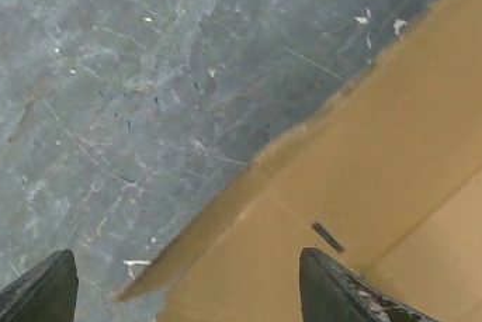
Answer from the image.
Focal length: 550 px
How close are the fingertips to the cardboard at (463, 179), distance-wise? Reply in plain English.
I'd put it at 26.3 centimetres.
